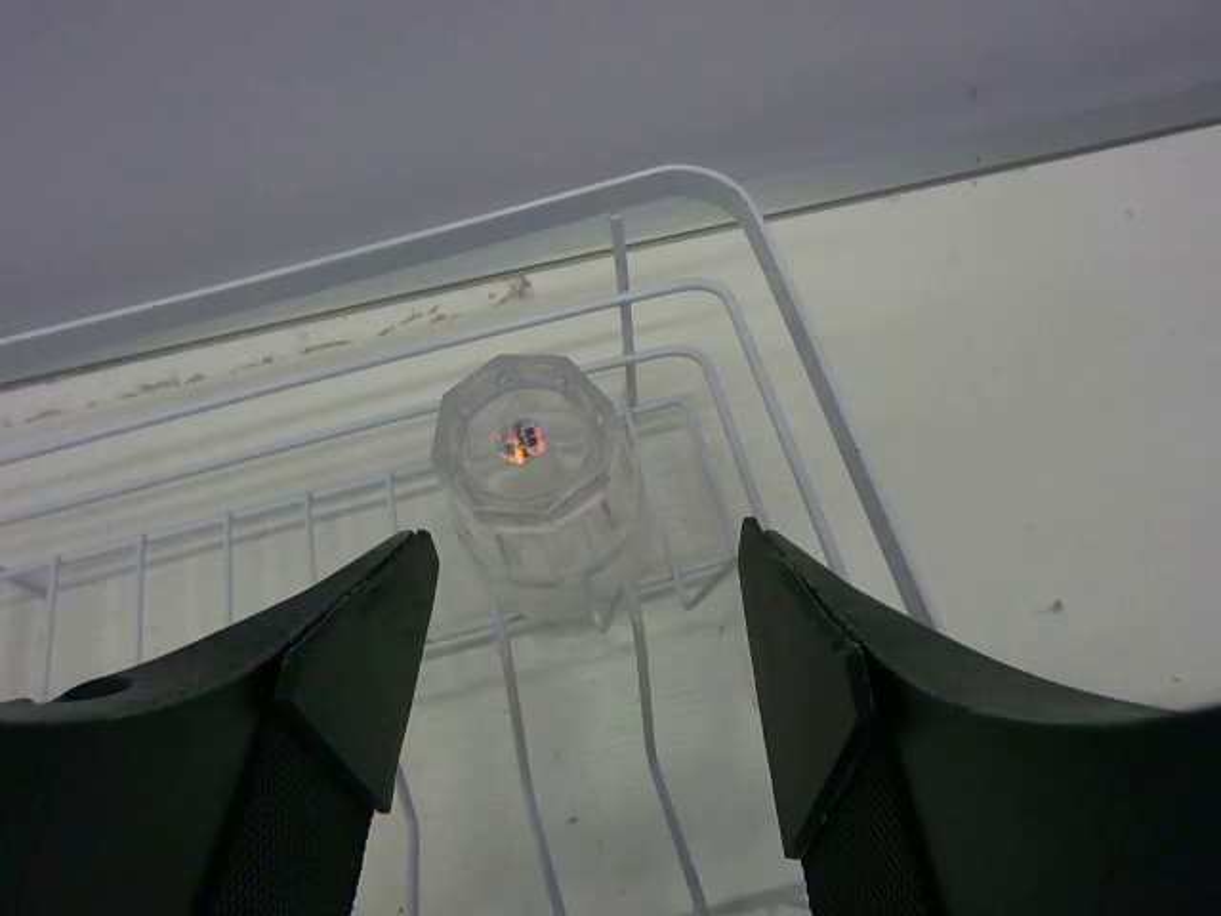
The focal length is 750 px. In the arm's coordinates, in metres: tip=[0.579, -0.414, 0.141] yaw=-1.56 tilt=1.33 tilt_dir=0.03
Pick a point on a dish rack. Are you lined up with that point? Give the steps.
Dish rack: at (159, 523)
Where the gripper would land, going straight down: (618, 697)
Error right in the picture: about -0.181 m
Error up in the picture: about 0.068 m
Picture right, in the arm's axes = (cos(yaw), sin(yaw)) = (cos(-1.56), sin(-1.56)) = (0.011, -1.000)
Picture up, in the arm's axes = (-sin(yaw), cos(yaw)) = (1.000, 0.011)
Move = error right * picture right + error up * picture up = -0.181 * (0.011, -1.000) + 0.068 * (1.000, 0.011) = (0.066, 0.182) m
Goal = tip + move = (0.579, -0.414) + (0.066, 0.182) = (0.645, -0.232) m
Length of the move = sqrt(0.066^2 + 0.182^2) = 0.194 m
Lined up (within 0.02 m)? 0.194 >= 0.02, so no
